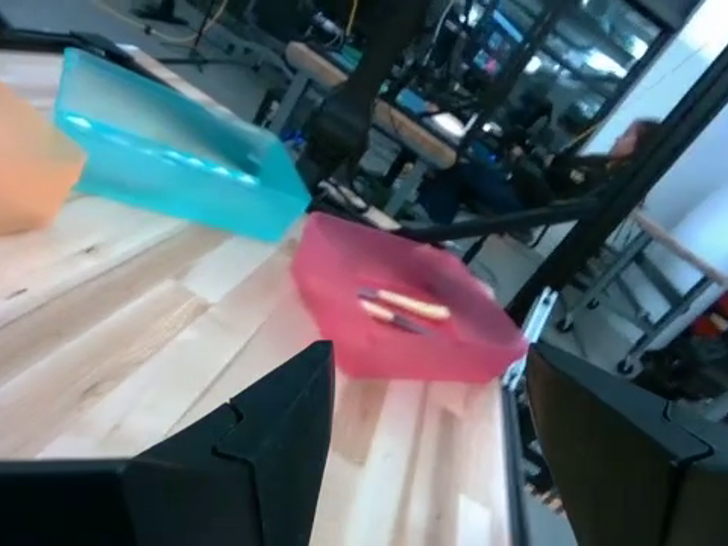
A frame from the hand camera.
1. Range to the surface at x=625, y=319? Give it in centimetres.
About 373.7 centimetres.
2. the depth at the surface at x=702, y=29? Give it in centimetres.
About 396.2 centimetres.
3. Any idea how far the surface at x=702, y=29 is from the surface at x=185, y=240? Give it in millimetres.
About 5019 millimetres.
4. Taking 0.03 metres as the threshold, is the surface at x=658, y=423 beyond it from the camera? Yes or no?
Yes.
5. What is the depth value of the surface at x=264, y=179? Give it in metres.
About 0.655 metres.
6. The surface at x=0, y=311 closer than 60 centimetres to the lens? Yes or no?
Yes.
